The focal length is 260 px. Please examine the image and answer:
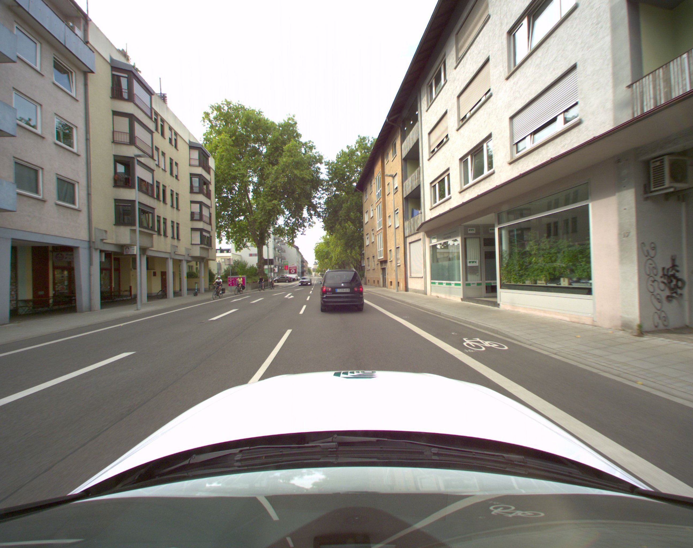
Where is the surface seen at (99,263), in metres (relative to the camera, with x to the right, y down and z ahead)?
(-14.05, -0.50, 14.44)

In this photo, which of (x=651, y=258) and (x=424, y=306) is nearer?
(x=651, y=258)

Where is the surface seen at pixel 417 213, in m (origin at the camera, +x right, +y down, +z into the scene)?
(4.55, -3.95, 17.78)

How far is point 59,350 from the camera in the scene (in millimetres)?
6217

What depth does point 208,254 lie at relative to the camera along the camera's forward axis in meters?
27.3

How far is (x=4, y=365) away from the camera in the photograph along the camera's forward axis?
517cm

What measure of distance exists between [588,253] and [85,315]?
65.4 feet

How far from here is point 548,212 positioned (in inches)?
285

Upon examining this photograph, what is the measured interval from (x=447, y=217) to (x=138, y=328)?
12621 mm

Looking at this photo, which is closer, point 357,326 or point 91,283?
point 357,326

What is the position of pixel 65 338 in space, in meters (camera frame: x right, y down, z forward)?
(-8.49, 1.93, 7.71)

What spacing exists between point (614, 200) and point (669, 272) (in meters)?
1.79

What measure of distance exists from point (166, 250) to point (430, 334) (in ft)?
73.9

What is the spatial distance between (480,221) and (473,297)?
3.28m

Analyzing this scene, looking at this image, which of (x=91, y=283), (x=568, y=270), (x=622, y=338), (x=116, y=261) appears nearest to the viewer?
(x=622, y=338)

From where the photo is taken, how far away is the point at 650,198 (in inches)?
210

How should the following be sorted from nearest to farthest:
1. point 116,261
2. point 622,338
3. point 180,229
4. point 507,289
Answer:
point 622,338 < point 507,289 < point 116,261 < point 180,229

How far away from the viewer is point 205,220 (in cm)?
2636

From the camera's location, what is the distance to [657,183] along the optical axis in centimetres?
499

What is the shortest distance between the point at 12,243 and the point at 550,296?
64.0 ft

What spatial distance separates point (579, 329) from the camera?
5862mm

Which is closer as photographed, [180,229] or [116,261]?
[116,261]

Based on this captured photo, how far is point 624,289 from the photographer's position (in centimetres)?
546
